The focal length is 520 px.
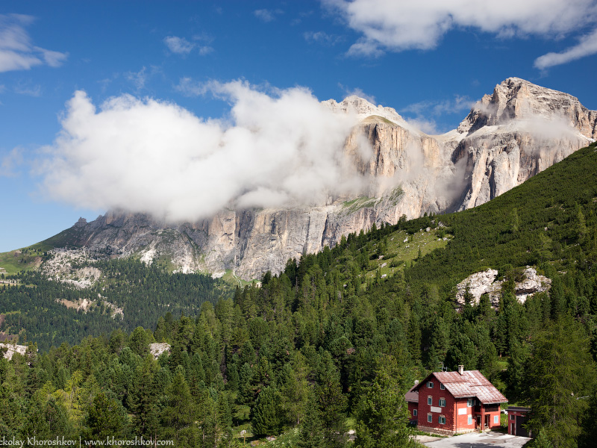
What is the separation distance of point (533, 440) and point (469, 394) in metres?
22.0

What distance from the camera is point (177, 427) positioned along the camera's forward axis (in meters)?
78.6

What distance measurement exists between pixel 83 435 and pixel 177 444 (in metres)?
18.2

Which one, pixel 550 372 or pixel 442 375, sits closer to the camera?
pixel 550 372

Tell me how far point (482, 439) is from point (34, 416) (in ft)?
189

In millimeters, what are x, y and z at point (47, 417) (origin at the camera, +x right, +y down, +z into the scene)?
(-35616, 27499, 75015)

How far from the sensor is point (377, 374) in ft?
195

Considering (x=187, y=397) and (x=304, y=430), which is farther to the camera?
(x=187, y=397)

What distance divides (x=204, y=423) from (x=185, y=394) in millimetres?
5830

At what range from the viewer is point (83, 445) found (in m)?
54.5

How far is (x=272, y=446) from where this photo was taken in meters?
76.3

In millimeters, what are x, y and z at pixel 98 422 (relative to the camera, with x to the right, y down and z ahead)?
(-21133, 21003, 55712)

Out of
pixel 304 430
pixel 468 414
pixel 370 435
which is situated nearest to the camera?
pixel 370 435

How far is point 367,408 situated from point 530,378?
99.6 feet

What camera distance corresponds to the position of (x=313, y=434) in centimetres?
6272

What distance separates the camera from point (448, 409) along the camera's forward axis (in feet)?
243

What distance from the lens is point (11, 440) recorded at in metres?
67.2

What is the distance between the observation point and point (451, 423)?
241 feet

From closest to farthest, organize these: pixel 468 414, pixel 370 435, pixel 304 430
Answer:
pixel 370 435 < pixel 304 430 < pixel 468 414

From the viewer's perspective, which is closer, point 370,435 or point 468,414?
point 370,435

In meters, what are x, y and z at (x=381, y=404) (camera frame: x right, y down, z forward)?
(8.48, 18.35, 53.29)

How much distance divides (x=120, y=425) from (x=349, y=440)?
94.9ft

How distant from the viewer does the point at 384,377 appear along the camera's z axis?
5712 centimetres
